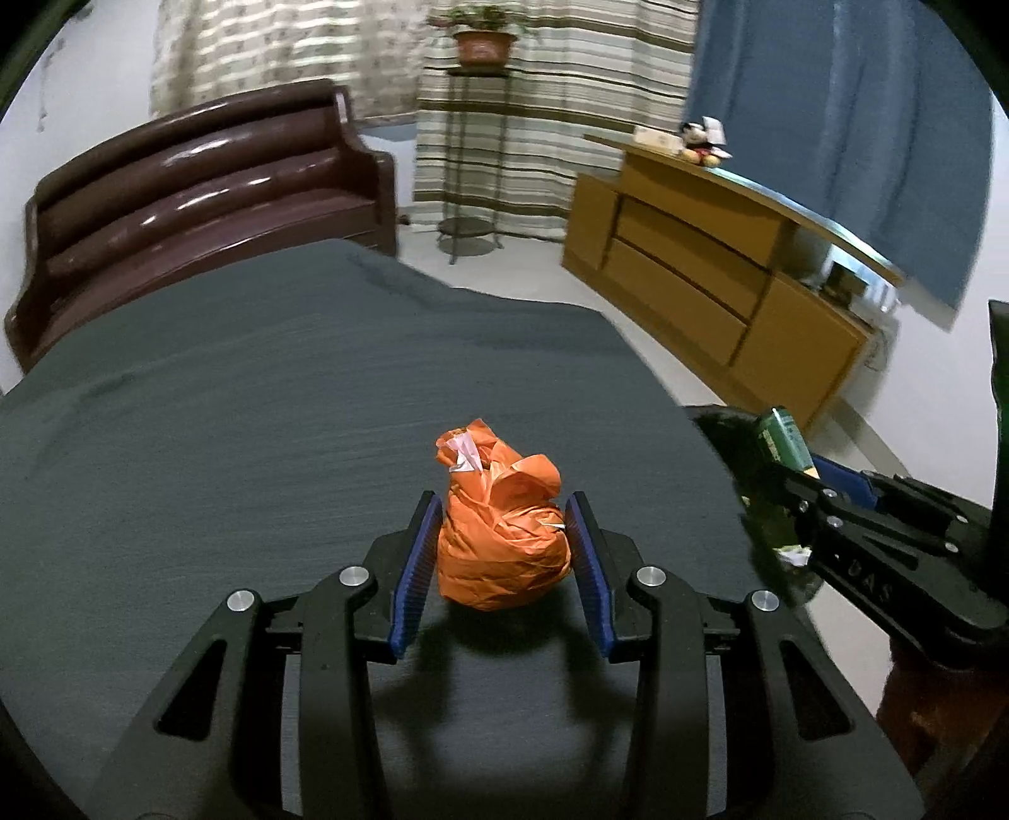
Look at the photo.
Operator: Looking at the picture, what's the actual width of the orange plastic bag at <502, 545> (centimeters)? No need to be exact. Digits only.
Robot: 3
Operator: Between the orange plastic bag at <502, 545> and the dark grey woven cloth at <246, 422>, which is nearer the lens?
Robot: orange plastic bag
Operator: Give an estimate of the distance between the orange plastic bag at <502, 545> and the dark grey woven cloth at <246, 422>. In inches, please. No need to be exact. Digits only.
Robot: 7
